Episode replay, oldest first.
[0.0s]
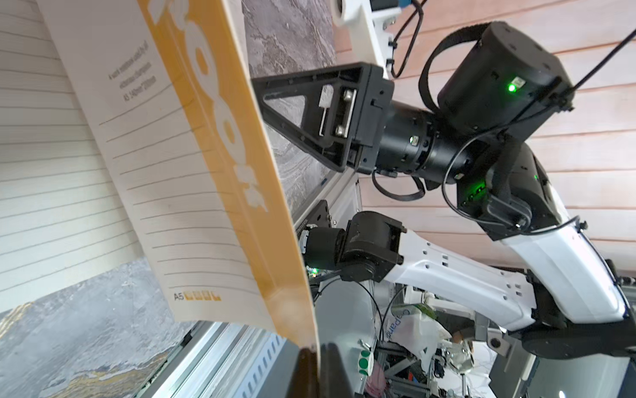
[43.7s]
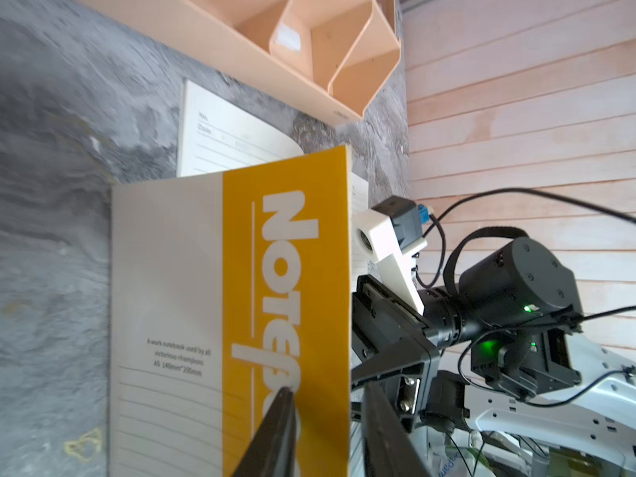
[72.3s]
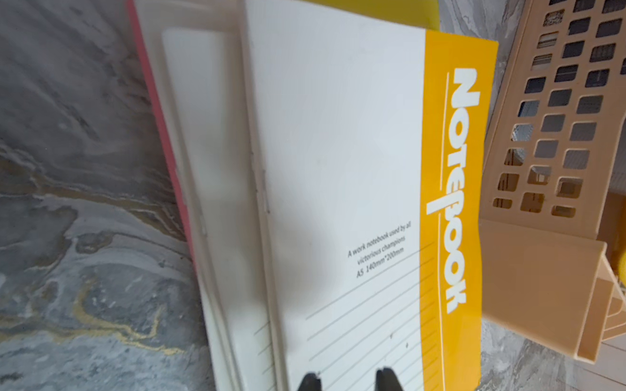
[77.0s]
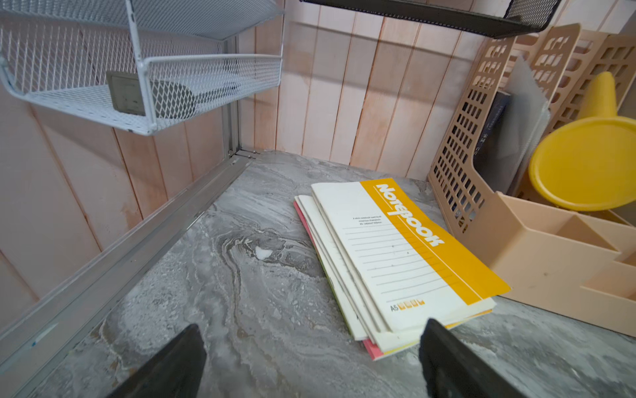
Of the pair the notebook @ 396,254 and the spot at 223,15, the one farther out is the spot at 223,15.
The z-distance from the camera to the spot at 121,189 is 291 millimetres.
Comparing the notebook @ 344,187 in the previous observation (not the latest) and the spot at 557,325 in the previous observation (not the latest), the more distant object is the spot at 557,325 in the previous observation (not the latest).
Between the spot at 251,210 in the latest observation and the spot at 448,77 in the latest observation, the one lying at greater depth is the spot at 448,77 in the latest observation.
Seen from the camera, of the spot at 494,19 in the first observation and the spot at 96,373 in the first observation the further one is the spot at 494,19 in the first observation.
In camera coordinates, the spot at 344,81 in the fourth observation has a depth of 450 millimetres.
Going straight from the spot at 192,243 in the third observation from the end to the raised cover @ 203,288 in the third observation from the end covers 19 millimetres.
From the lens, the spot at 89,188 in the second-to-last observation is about 112 millimetres away.
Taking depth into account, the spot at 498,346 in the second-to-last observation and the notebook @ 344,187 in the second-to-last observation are 333 millimetres apart.
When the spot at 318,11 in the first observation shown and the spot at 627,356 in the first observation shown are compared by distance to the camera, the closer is the spot at 627,356 in the first observation shown.
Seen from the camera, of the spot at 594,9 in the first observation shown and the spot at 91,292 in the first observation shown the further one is the spot at 594,9 in the first observation shown.
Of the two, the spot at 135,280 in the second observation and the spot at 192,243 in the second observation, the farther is the spot at 135,280 in the second observation.
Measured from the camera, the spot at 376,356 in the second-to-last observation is 136 millimetres away.
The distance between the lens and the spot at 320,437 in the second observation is 84 millimetres.
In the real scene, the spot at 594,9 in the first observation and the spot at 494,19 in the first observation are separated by 140 millimetres, point to point.
